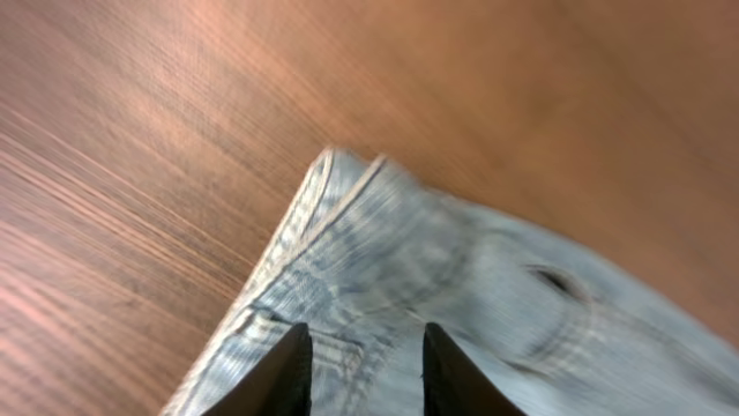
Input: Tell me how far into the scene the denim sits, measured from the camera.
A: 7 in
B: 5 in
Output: A
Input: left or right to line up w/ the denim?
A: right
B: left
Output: A
